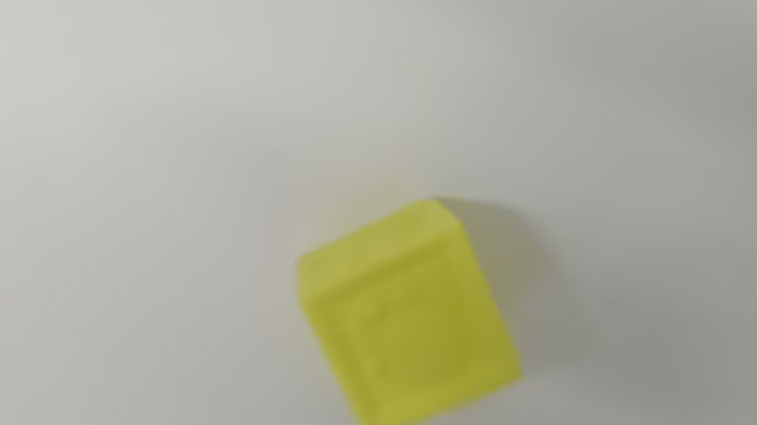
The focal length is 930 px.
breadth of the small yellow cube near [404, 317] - 5 cm.
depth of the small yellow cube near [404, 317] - 28 cm.
